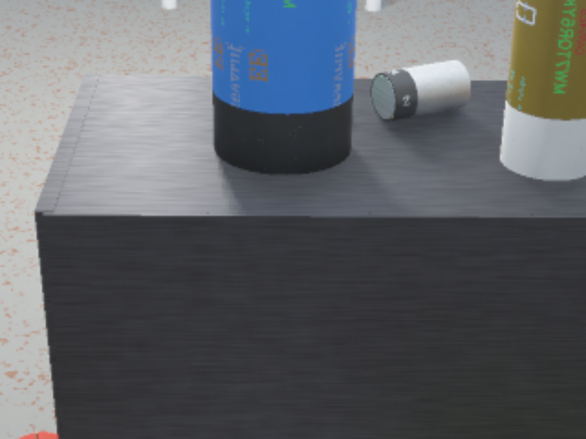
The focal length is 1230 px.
**Question:** If I drew a straight line from the spot at pixel (367, 286) to the battery seen at (420, 90), how long would it be (centimeters)? Round it.
**Answer:** 16

**Question:** need distance the spot at pixel (79, 271) to the spot at pixel (528, 317)
I need it in centimeters. Round it.
**Answer:** 27

**Question:** Has the battery seen at (420, 90) got more than 50cm of space between it and the camera?
**Answer:** yes

**Question:** Give me the range from the camera to the spot at pixel (288, 211). I need it in centimeters. Round it.
**Answer:** 71

**Question:** The spot at pixel (222, 152) is less than 180cm from camera, true?
**Answer:** yes

